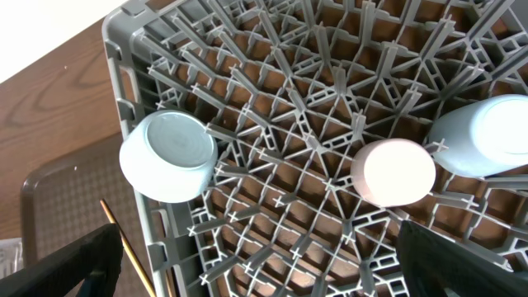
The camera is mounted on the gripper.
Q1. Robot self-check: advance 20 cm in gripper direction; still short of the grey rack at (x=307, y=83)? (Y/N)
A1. Y

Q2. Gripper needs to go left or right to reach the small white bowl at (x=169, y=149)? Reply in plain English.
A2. Relative to the gripper, the small white bowl at (x=169, y=149) is on the left.

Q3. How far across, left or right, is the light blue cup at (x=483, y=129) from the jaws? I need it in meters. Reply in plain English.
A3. Seen from the wrist camera, the light blue cup at (x=483, y=129) is offset from the fingertips by 0.179 m right.

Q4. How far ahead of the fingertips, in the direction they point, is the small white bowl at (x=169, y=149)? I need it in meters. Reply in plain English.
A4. The forward offset of the small white bowl at (x=169, y=149) from the gripper's fingertips along the gripper's axis is 0.196 m.

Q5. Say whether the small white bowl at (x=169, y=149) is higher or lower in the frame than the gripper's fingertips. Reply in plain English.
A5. The small white bowl at (x=169, y=149) is higher in the frame.

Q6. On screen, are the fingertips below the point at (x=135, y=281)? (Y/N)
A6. N.

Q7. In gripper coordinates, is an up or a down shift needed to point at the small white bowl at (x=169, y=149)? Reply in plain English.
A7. In the gripper frame, the vertical direction toward the small white bowl at (x=169, y=149) is down.

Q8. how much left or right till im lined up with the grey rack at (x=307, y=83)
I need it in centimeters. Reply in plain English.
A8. Measured sideways from the fingers, the position of the grey rack at (x=307, y=83) is 6.1 cm right.

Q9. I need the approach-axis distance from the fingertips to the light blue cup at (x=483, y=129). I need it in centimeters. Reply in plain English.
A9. Only counting the approach direction, the light blue cup at (x=483, y=129) is forward of the fingertip plane by 13.1 cm.

